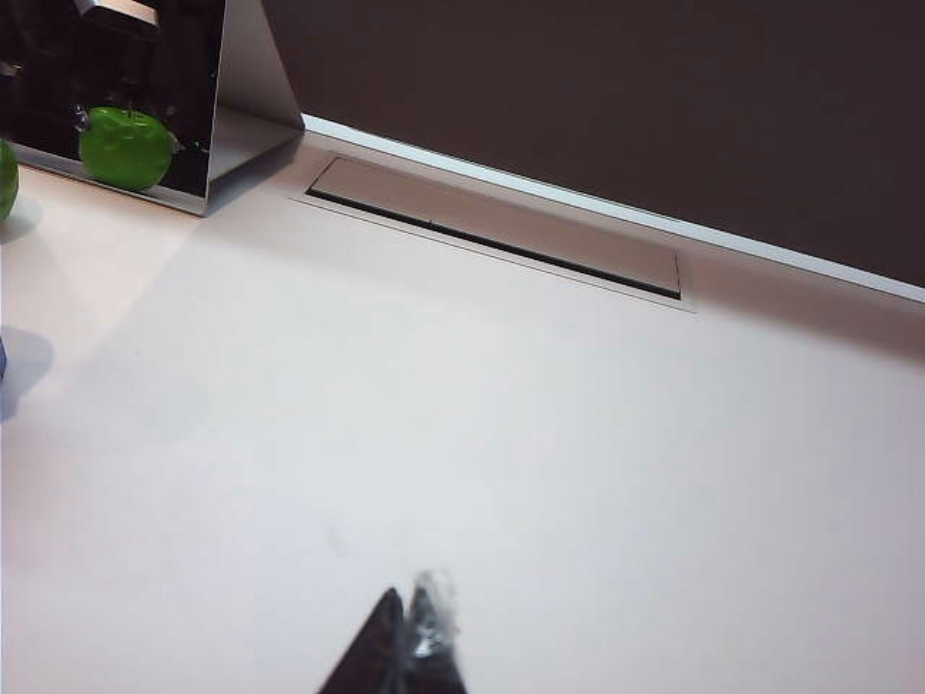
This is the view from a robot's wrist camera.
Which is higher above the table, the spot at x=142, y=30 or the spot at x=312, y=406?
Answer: spot at x=142, y=30
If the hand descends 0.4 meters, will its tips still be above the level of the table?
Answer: no
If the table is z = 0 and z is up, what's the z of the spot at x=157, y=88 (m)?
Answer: 0.089
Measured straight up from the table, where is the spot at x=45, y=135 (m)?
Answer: 0.029
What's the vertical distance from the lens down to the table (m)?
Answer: 0.315
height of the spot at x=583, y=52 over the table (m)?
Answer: 0.157
